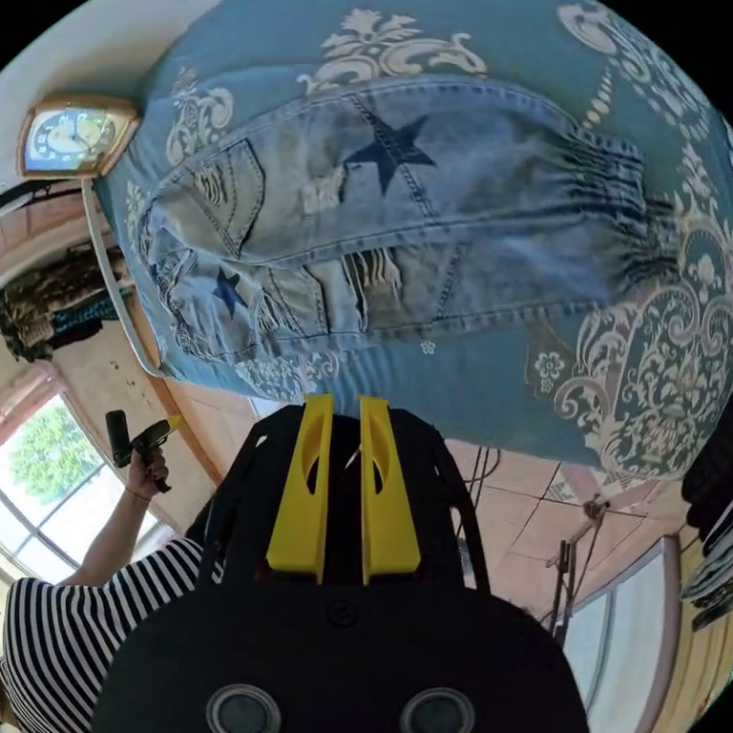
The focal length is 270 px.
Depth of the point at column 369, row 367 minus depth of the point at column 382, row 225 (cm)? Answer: 9.3
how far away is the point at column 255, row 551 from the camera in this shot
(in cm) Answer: 5.2
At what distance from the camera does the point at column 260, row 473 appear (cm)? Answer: 7.4
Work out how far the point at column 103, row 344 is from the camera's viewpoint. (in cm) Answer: 195.4
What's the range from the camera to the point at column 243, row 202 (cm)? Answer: 35.9
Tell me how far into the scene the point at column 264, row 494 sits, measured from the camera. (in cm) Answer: 6.7
